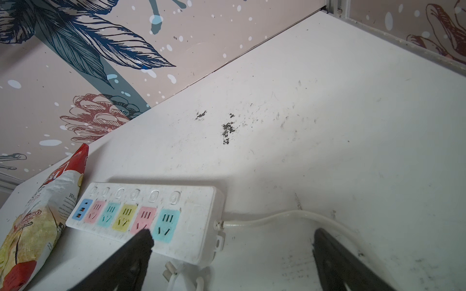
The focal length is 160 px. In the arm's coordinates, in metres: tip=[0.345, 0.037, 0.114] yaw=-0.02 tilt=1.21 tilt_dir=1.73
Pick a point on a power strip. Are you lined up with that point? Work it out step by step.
Power strip: pixel (115, 209)
Where the gripper would land if lowered straight down: (272, 258)
Error right in the picture ≈ -0.229 m
Error up in the picture ≈ 0.068 m
Picture right, in the arm's axes = (cos(yaw), sin(yaw)) = (cos(-0.02), sin(-0.02)) = (1.000, -0.020)
Picture up, in the arm's axes = (-sin(yaw), cos(yaw)) = (0.020, 1.000)
Move = error right × picture right + error up × picture up = -0.229 × (1.000, -0.020) + 0.068 × (0.020, 1.000) = (-0.228, 0.073) m
Goal = tip + move = (0.345, 0.037) + (-0.228, 0.073) = (0.117, 0.110) m
Length of the move = √((-0.228)² + 0.073²) = 0.239 m
Lined up (within 0.02 m)? 0.239 ≥ 0.02, so no
